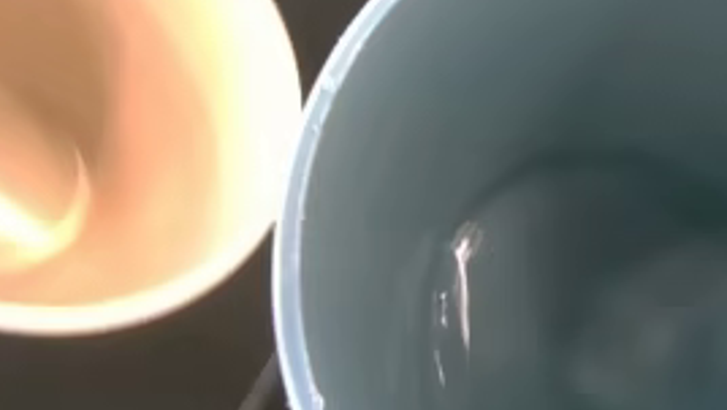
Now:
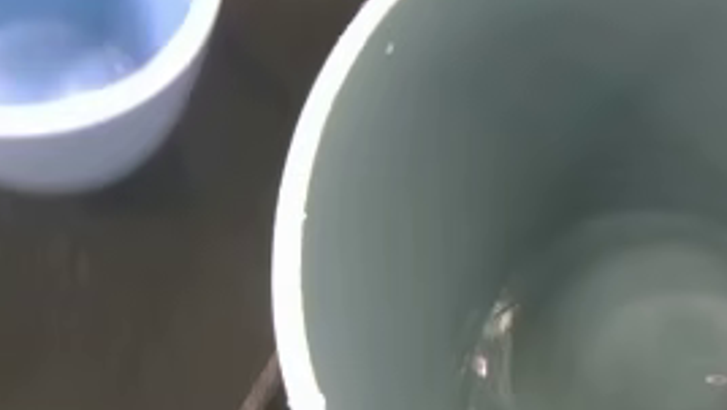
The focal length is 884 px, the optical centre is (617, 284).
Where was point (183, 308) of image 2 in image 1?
out of view
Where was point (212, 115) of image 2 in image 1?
out of view
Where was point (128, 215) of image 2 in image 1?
out of view
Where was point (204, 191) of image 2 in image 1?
out of view
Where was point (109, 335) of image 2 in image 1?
out of view
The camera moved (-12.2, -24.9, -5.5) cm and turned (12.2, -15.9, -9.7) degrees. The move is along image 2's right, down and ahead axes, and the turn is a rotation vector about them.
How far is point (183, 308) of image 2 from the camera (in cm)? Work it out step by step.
In image 1: out of view, so can't triangulate
Depth: about 25.9 cm
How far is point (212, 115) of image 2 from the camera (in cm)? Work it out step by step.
In image 1: out of view, so can't triangulate
Depth: about 26.9 cm
